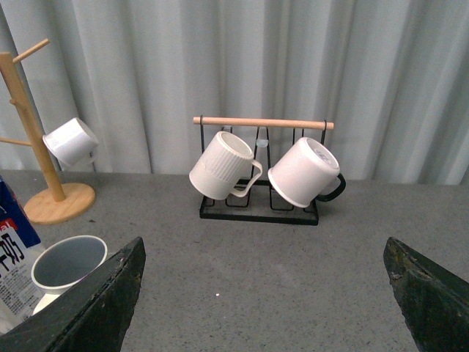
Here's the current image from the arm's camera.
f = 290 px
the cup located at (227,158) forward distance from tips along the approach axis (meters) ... 0.349
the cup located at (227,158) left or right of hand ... left
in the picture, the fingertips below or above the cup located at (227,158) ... below
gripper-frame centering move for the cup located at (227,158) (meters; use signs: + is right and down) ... [-0.021, 0.136]
